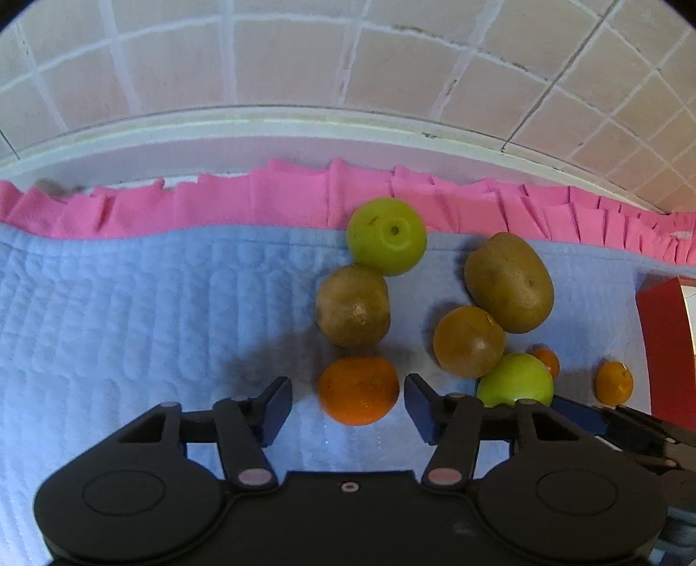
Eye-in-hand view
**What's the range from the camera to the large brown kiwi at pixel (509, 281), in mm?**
176

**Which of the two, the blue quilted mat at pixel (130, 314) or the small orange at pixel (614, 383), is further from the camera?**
small orange

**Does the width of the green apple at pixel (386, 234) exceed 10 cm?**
no

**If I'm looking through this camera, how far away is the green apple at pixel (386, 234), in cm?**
16.4

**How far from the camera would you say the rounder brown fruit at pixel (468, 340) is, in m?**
0.167

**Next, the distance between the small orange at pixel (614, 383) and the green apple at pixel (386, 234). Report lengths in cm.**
22.1

